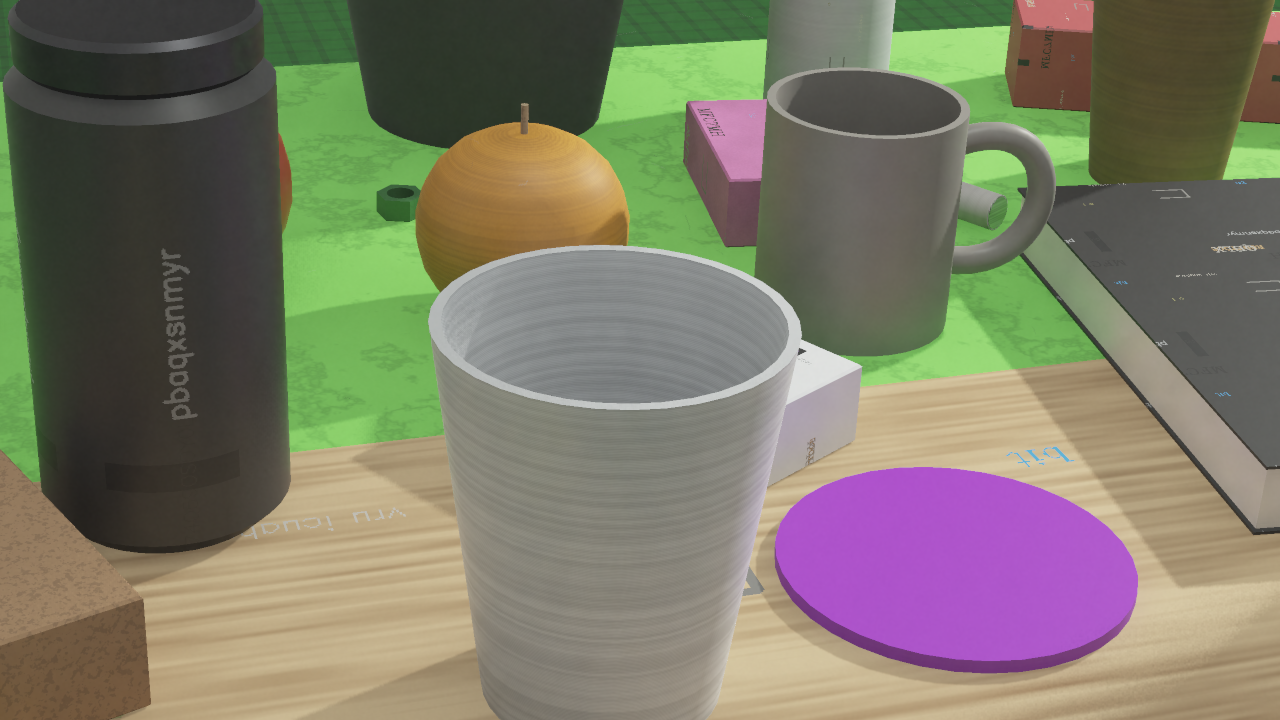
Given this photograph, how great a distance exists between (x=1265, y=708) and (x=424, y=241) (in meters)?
0.315

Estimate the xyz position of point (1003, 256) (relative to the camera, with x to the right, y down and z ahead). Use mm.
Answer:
(128, -37, 773)

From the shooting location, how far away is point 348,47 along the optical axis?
3.090 metres

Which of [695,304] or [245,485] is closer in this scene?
[695,304]

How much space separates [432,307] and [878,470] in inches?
7.60

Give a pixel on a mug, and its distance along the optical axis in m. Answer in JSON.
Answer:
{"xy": [879, 204], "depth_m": 0.722}

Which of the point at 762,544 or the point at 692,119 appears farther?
the point at 692,119

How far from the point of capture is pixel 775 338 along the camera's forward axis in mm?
537

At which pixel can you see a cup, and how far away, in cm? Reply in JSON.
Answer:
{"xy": [608, 490], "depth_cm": 49.8}

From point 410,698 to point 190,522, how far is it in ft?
0.299

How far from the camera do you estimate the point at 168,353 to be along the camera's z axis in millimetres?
584

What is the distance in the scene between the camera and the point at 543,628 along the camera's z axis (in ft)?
1.722

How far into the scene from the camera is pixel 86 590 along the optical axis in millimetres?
540

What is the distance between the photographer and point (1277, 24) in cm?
97.4

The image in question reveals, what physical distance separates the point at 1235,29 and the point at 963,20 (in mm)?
2514

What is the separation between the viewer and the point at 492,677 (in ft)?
1.803

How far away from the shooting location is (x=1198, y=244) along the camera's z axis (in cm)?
78.5

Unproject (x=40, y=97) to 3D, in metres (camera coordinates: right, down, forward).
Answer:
(-0.153, -0.067, 0.560)

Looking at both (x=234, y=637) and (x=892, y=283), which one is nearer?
(x=234, y=637)
